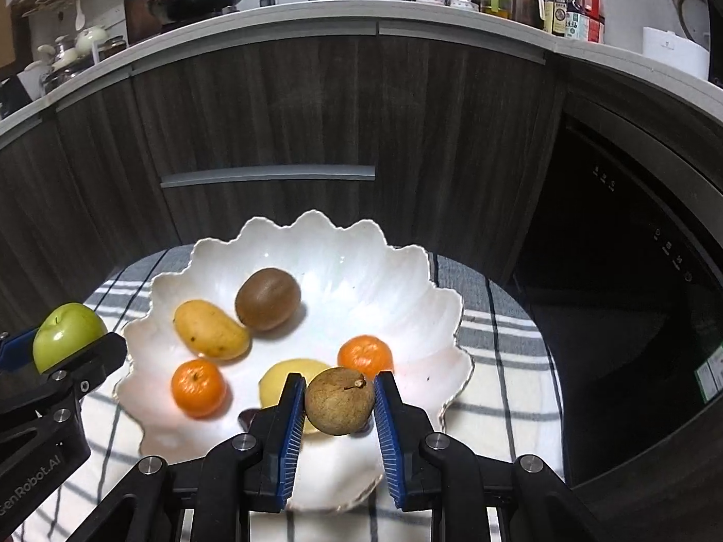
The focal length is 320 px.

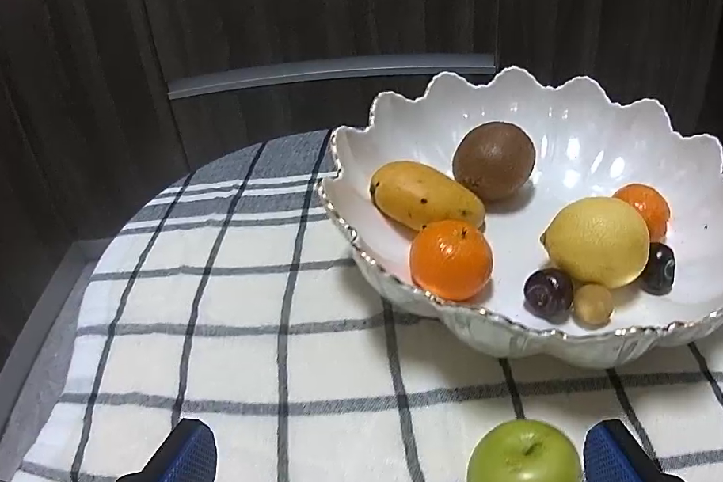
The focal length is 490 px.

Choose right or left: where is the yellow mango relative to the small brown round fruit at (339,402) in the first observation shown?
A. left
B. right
A. left
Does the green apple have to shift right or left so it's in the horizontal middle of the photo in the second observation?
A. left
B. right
A. left
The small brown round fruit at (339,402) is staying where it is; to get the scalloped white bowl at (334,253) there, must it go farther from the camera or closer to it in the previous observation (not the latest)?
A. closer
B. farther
A. closer
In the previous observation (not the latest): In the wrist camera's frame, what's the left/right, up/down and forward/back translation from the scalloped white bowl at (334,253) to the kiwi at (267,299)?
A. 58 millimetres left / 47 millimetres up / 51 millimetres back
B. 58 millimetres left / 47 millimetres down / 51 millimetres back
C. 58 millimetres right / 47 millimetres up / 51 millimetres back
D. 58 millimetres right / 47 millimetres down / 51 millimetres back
B. 58 millimetres left / 47 millimetres down / 51 millimetres back
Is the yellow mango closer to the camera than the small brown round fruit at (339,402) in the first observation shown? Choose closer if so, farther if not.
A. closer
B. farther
B. farther
